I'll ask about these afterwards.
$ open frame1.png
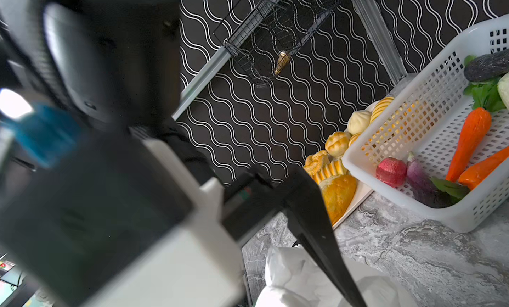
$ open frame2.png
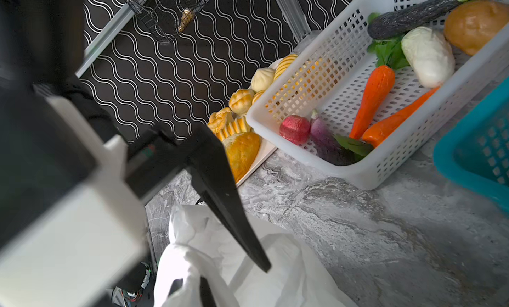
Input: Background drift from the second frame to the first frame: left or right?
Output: right
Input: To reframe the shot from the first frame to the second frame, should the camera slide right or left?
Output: right
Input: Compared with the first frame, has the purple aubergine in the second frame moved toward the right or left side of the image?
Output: left
